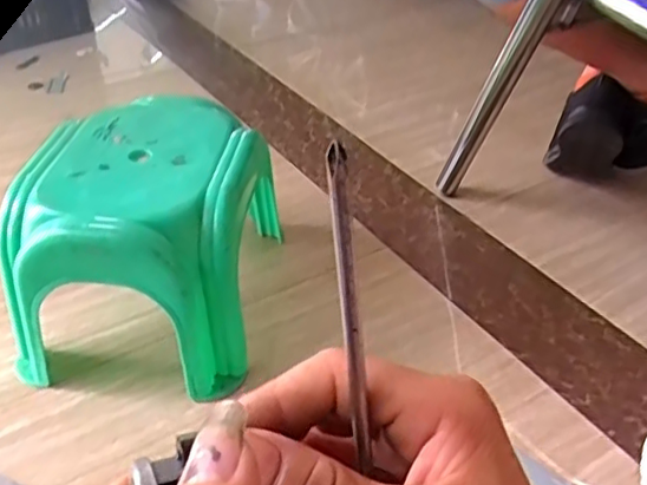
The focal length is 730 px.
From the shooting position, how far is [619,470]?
30.53 inches

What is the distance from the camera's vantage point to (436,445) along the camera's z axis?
220 mm

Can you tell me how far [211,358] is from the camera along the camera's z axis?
0.834 meters

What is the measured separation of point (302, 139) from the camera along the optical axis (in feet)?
3.931

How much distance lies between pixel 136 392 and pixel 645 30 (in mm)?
681

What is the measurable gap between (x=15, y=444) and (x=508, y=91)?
2.235 ft

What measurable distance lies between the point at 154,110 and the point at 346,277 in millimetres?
752

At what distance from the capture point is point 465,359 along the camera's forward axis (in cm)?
90.3

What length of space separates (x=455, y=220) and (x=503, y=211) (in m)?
0.071

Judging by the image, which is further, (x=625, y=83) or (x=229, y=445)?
(x=625, y=83)

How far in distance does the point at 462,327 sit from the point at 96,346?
454 mm

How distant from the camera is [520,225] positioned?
104.2 centimetres

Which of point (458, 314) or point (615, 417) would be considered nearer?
point (615, 417)

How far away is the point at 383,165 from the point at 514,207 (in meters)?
0.217

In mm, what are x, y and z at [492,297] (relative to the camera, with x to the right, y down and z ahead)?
(223, 73, 952)

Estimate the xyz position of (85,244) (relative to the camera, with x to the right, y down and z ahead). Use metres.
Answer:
(-0.238, 0.002, 0.732)

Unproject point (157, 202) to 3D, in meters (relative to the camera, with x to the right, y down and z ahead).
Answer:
(-0.174, -0.042, 0.765)

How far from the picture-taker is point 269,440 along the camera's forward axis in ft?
0.697

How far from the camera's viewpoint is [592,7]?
30.44 inches

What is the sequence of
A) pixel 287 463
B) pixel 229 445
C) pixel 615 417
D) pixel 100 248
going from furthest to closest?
pixel 615 417 → pixel 100 248 → pixel 287 463 → pixel 229 445

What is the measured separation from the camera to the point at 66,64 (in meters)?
1.424

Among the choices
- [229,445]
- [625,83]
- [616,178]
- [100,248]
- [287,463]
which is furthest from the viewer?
[616,178]
